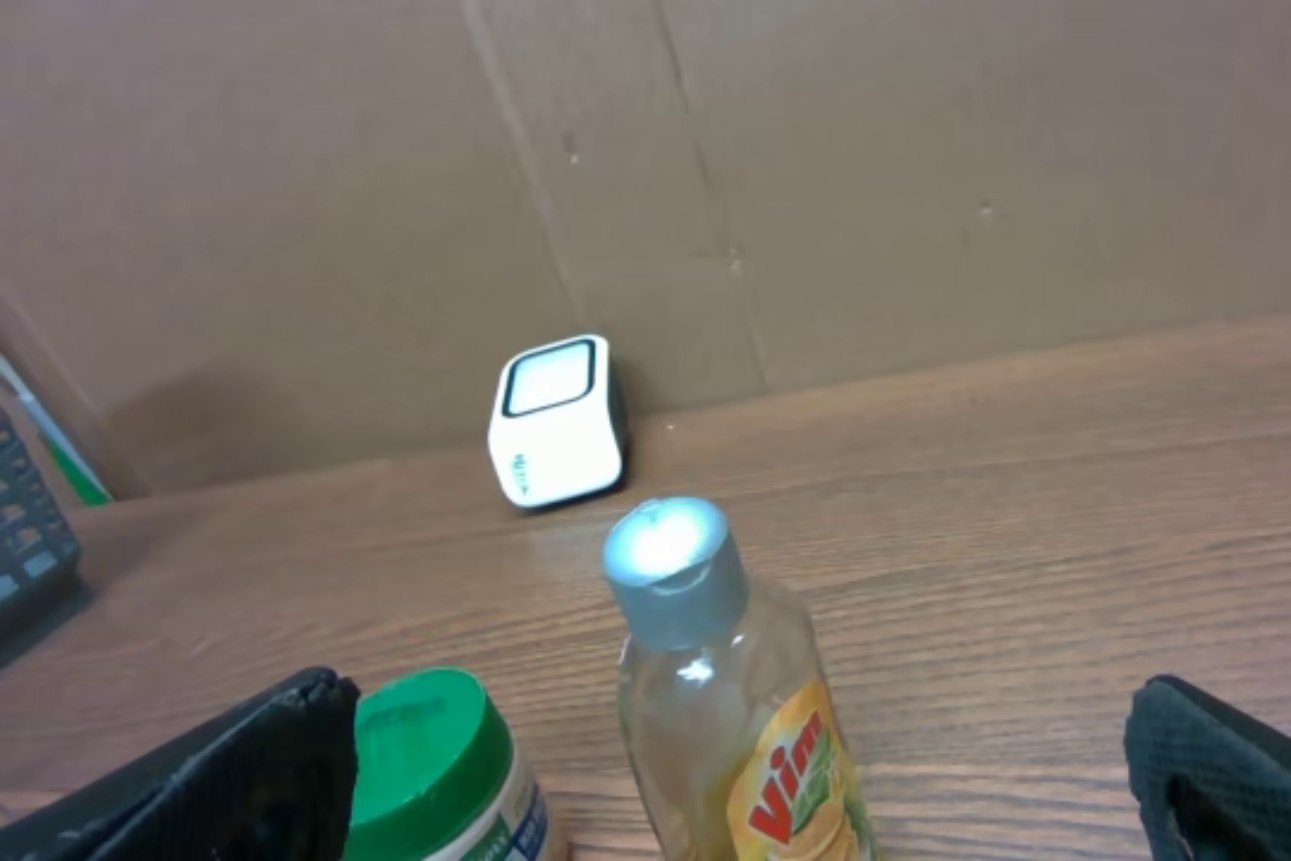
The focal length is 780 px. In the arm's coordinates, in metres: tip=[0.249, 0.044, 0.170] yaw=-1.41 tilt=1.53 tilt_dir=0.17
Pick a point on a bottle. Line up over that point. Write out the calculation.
Bottle: at (730, 728)
Spot straight below the gripper: below the picture
Gap right in the picture ≈ -0.026 m
Gap up in the picture ≈ 0.064 m
Picture right, in the arm's axes = (cos(yaw), sin(yaw)) = (cos(-1.41), sin(-1.41)) = (0.160, -0.987)
Picture up, in the arm's axes = (-sin(yaw), cos(yaw)) = (0.987, 0.160)
Move = gap right · picture right + gap up · picture up = -0.026 · (0.160, -0.987) + 0.064 · (0.987, 0.160) = (0.059, 0.036) m
Target = tip + move = (0.249, 0.044) + (0.059, 0.036) = (0.308, 0.080) m
Distance to move = √(0.059² + 0.036²) = 0.069 m
Lined up to begin with (within 0.02 m)? 0.069 ≥ 0.02, so no
